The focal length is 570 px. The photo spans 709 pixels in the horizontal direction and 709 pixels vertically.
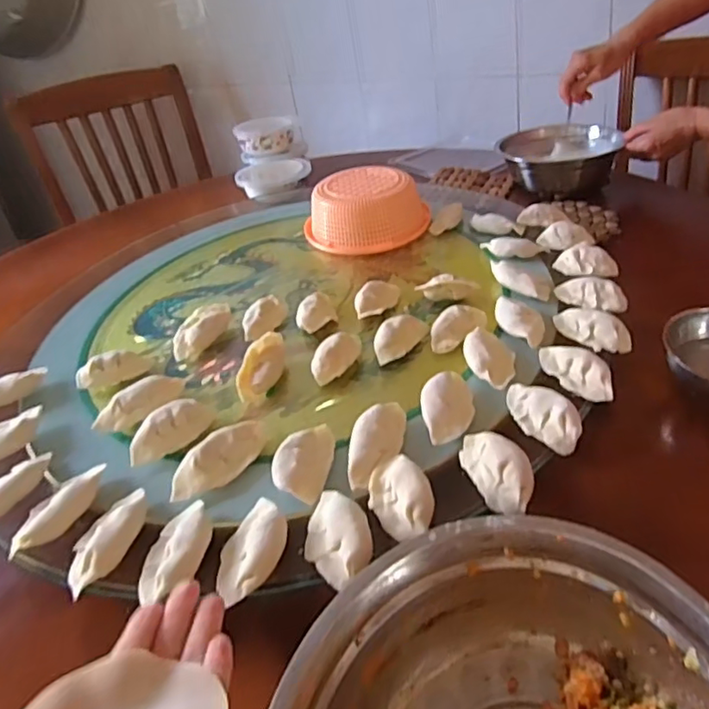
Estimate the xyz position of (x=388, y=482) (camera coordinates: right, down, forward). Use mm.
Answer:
(27, 86, 427)

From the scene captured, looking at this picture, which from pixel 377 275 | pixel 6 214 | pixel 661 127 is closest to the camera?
pixel 377 275

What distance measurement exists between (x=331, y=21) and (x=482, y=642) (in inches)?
54.12

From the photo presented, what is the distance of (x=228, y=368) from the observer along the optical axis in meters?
0.590

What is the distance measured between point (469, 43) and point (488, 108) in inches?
6.17

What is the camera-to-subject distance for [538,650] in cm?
37.9

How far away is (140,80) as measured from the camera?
4.748 ft

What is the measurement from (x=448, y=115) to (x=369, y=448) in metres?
1.133

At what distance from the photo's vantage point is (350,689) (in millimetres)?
353

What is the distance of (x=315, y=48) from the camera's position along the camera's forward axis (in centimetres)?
137.3

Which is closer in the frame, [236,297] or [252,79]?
[236,297]

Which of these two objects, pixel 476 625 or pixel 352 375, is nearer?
pixel 476 625

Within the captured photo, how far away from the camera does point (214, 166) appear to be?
5.174ft

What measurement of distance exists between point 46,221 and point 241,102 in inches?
31.11

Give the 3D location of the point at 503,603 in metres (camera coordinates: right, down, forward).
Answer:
(0.096, 0.151, 0.383)

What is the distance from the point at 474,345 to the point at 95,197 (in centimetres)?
129.2

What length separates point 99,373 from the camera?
58.3cm

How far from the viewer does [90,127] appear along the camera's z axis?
1.440 meters

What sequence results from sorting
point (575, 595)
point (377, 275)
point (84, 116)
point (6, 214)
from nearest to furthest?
point (575, 595), point (377, 275), point (84, 116), point (6, 214)

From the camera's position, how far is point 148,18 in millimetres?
1481

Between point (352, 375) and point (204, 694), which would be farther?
point (352, 375)

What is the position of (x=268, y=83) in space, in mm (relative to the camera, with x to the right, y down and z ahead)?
(-227, -726, 1458)

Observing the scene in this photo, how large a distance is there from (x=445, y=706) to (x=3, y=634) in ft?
1.013
